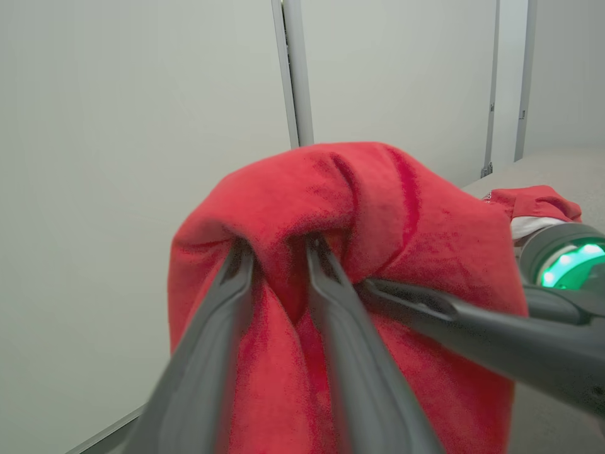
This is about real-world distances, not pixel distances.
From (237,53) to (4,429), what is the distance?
2.747 ft

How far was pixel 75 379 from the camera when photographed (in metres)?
0.58

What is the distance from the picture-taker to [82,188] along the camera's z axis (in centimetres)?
50.6

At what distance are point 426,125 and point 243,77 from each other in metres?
0.73

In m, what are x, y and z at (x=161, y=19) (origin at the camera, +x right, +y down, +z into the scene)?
(-0.247, -0.365, 0.511)

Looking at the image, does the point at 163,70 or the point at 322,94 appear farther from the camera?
the point at 322,94

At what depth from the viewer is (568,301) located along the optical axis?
0.09 metres

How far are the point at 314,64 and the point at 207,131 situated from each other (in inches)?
12.67

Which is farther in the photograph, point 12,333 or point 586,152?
point 586,152

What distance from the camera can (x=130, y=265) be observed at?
589mm

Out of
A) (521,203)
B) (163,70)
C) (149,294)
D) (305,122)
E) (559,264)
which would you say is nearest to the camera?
(559,264)

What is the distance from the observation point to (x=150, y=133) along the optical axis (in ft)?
1.81

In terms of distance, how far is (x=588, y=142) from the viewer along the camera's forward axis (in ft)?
3.30

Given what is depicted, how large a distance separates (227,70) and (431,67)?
2.447ft

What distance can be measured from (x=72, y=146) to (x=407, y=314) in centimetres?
58.3

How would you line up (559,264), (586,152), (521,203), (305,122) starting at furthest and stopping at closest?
(586,152) > (305,122) > (521,203) > (559,264)

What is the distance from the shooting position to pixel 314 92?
76.0 centimetres

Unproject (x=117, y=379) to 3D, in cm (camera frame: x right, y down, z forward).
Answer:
(-38.7, 32.1, 63.1)

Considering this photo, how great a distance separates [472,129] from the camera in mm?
1316

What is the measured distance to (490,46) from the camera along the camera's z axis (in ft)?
4.03

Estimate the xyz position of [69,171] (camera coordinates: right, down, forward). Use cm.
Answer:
(-38.6, -9.3, 48.7)

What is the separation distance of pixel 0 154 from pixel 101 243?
0.662ft

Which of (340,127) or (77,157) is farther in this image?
(340,127)
